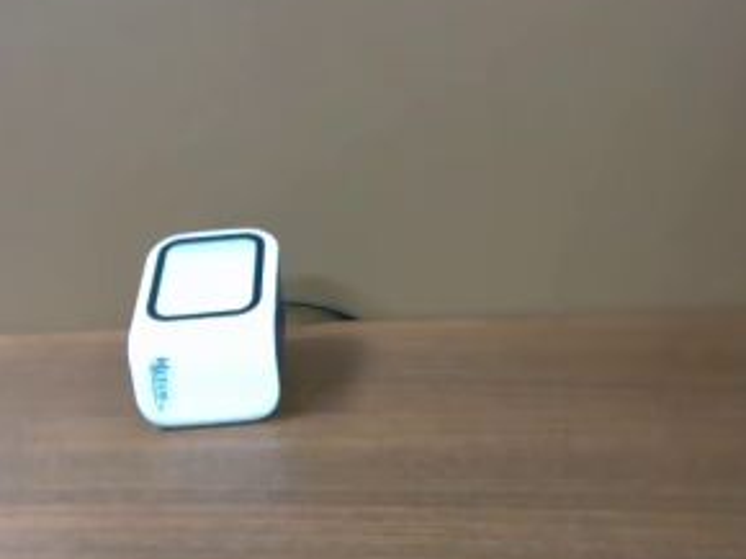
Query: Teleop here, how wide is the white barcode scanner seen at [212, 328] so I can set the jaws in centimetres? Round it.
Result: The white barcode scanner seen at [212, 328]: about 9 centimeters.
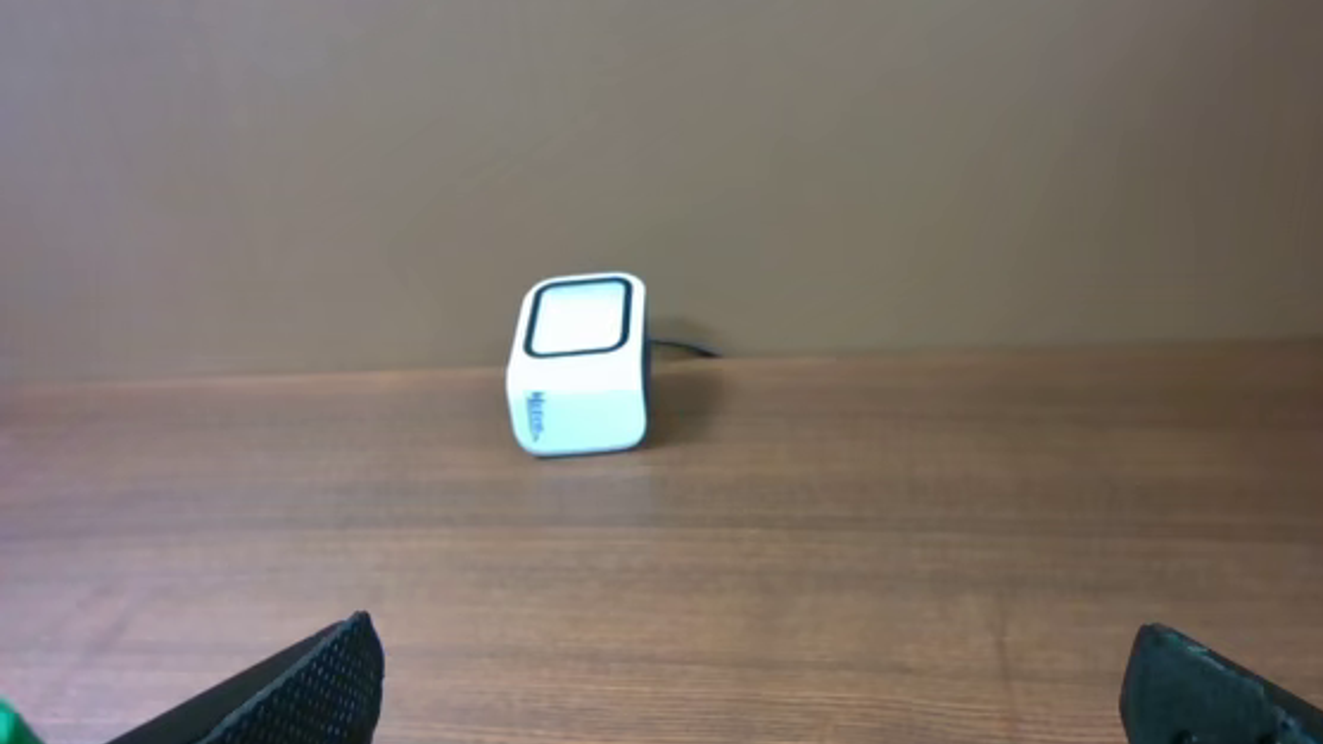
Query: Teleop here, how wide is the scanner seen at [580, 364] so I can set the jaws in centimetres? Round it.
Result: The scanner seen at [580, 364]: about 10 centimeters.
